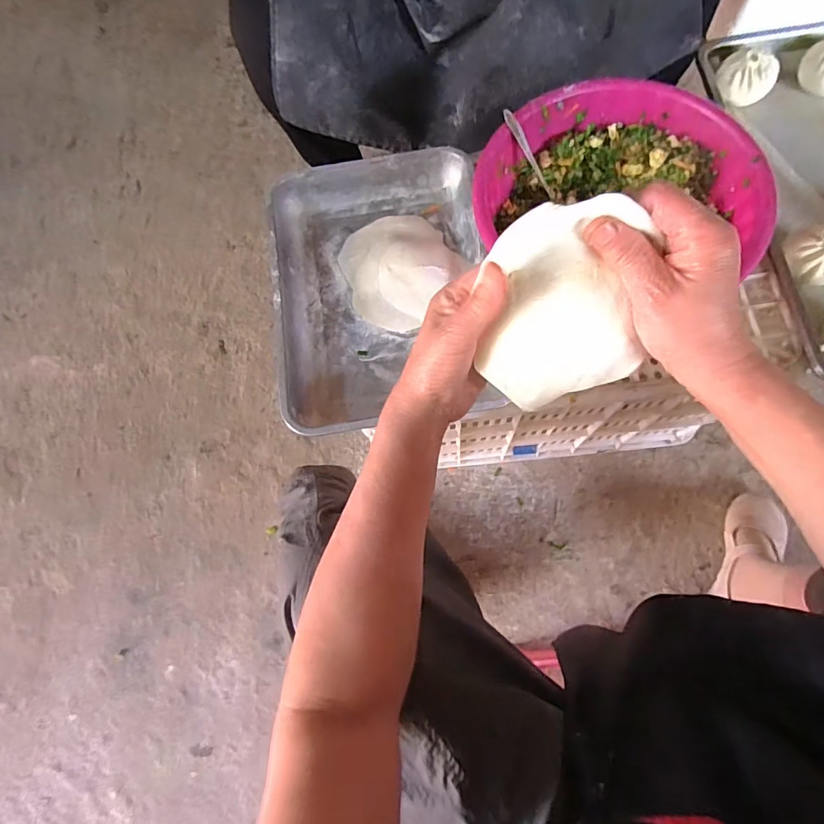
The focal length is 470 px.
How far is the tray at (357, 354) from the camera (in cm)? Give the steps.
Opposite edges: (371, 159), (371, 427)
True span ≈ 36.2 cm
Apparent span = 427 − 159 = 268 px
Distance from the camera = focal length × true span / apparent span = 470 × 36.2 / 268 = 63.5 cm
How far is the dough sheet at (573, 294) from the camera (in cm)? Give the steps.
Opposite edges: (543, 203), (543, 407)
True span ≈ 13.1 cm
Apparent span = 407 − 203 = 204 px
Distance from the camera = focal length × true span / apparent span = 470 × 13.1 / 204 = 30.2 cm
